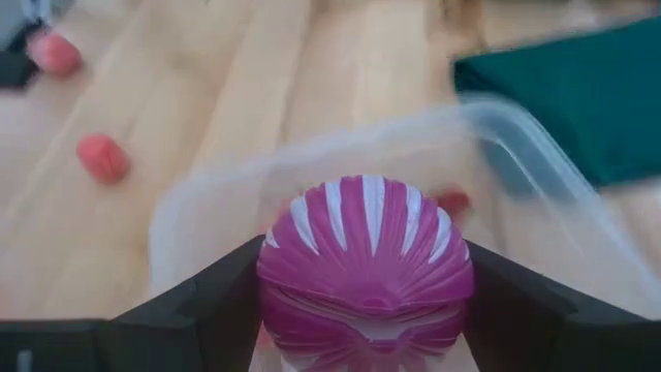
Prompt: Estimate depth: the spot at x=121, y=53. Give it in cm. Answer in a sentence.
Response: It's roughly 24.5 cm from the lens.

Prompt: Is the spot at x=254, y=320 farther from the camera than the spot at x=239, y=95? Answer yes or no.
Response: no

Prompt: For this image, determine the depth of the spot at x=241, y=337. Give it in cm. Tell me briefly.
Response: About 7.9 cm.

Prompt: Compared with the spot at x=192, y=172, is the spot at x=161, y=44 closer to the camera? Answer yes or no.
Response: no

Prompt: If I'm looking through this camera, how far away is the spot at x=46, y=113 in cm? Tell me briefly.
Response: Approximately 21.9 cm.

